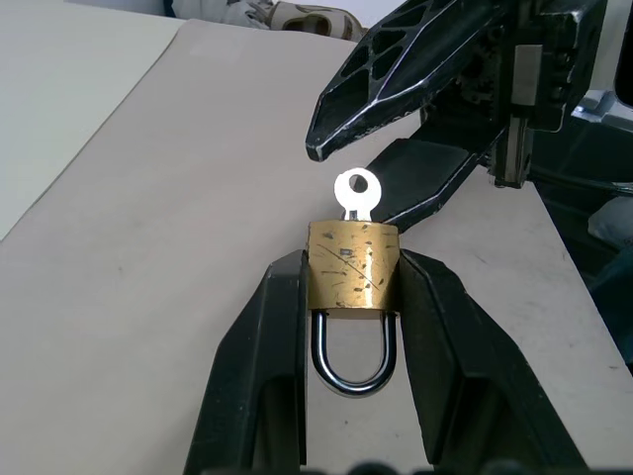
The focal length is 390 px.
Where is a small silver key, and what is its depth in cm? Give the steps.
Location: (356, 192)
Opposite edges: (334, 193), (381, 193)
Size in pixels = 381 − 334 = 47 px
True size ≈ 1.3 cm
Distance from the camera = focal length × true size ÷ size in pixels = 390 × 1.3 ÷ 47 = 10.8 cm
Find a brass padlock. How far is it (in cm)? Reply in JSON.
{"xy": [352, 267], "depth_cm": 9.6}
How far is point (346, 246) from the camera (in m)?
0.098
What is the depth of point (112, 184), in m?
0.279
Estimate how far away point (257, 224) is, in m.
0.259
